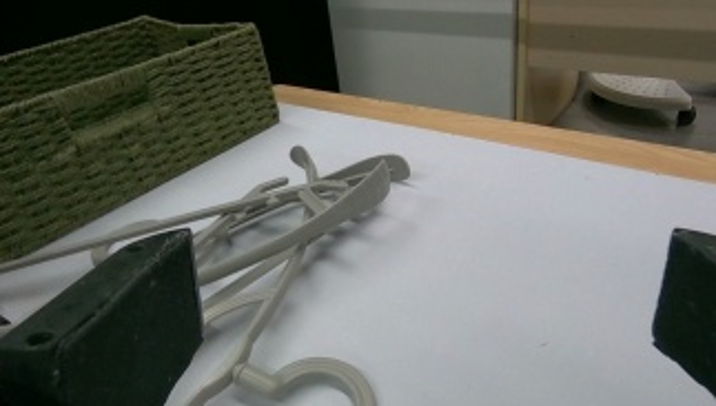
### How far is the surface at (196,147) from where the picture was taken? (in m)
Looking through the camera, the surface at (196,147) is about 0.540 m away.

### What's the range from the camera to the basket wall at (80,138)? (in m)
The camera is separated from the basket wall at (80,138) by 0.451 m.

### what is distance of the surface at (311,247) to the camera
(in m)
Relative to the camera, the surface at (311,247) sits at a depth of 0.383 m.

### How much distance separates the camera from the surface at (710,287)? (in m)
Measured from the camera, the surface at (710,287) is 0.074 m away.

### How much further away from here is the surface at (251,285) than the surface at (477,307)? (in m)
Along the optical axis, the surface at (251,285) lies beyond the surface at (477,307) by 0.051 m.

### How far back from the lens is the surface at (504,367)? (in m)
From where the picture was taken, the surface at (504,367) is about 0.261 m away.

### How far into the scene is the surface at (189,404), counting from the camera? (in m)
Along the camera's viewing axis, the surface at (189,404) is 0.263 m out.

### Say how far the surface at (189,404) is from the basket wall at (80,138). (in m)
As the crow flies, the surface at (189,404) to the basket wall at (80,138) is 0.299 m.

